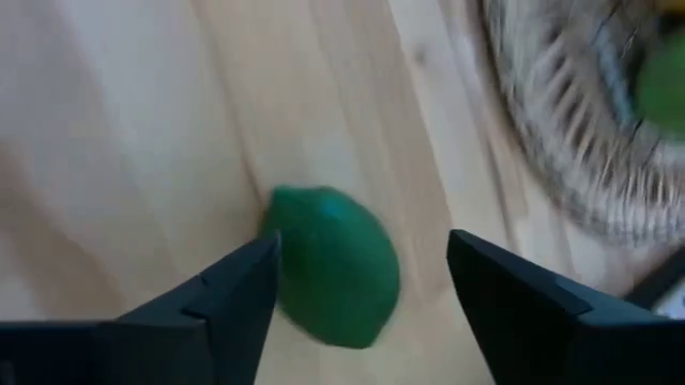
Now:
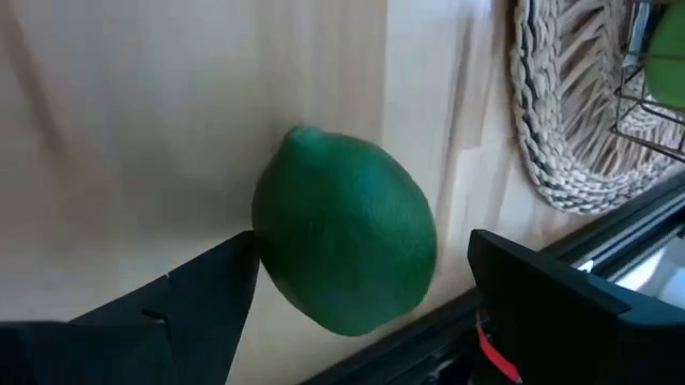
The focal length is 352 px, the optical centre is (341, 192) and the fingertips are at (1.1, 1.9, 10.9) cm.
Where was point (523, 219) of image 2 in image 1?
[599, 262]
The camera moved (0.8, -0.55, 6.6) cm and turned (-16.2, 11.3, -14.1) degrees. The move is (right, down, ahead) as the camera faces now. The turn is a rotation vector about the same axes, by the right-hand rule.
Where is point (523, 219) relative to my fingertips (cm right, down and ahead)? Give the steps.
Match in image 1: (599, 262)
Lens distortion: small
Corrected for the turn = (599, 262) rotated by (16.2, -11.3, 14.1) degrees = (489, 205)
Parallax in x = 489 - 523 = -34 px
Pixels from centre = 489 - 341 = 148 px
Depth = (focal length × move right - pixels from centre × move ahead) / parallax = (352 × 0.8 - 148 × 6.6) / (-34) = (281.6 - 976.8) / (-34) = -695.2 / (-34) = 20.4 cm
Right of the camera ≈ 10.7 cm
Down from the camera ≈ 1.6 cm
From the fingertips = (right, down, depth) - fingertips = (10.7, 1.6, 20.4) - (1.1, 1.9, 10.9) = (9.6, -0.3, 9.5) cm
Between the fingers? no
